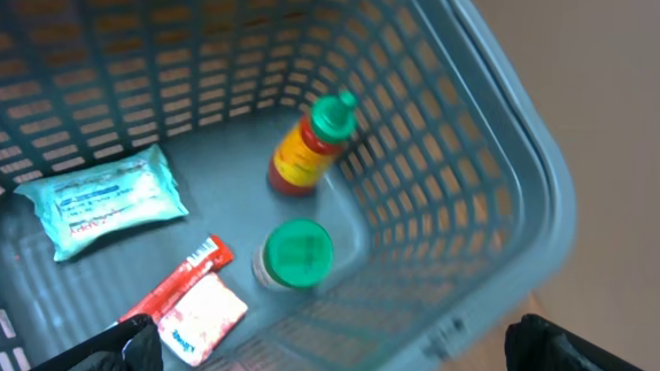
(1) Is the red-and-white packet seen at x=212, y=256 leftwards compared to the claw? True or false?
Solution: true
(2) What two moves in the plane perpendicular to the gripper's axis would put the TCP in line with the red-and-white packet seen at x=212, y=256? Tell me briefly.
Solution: Move 13.2 centimeters left and 15.0 centimeters down.
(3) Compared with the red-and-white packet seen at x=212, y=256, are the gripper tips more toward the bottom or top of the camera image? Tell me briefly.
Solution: The gripper tips are nearer the bottom of the camera image than the red-and-white packet seen at x=212, y=256.
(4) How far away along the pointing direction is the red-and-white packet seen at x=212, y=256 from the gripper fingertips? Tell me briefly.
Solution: 25.2 centimeters forward.
